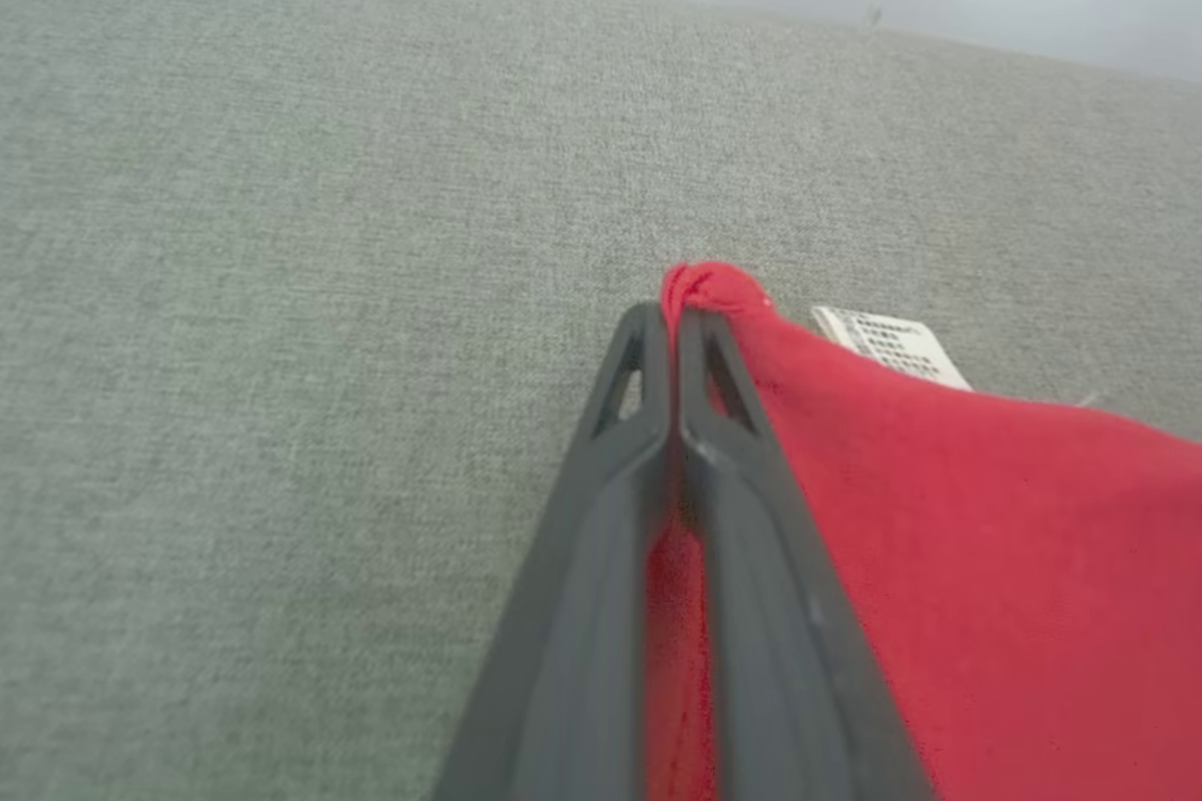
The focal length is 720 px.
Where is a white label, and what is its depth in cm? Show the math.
Pixel: (887, 347)
Edges: (814, 320), (950, 359)
Size in pixels = sqrt((950 - 814)^2 + (359 - 320)^2) = 141 px
True size ≈ 3.2 cm
Depth = focal length * true size / size in pixels = 720 * 3.2 / 141 = 16.3 cm
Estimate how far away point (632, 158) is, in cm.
17.8
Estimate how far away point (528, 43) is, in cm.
20.1
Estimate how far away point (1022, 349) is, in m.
0.17
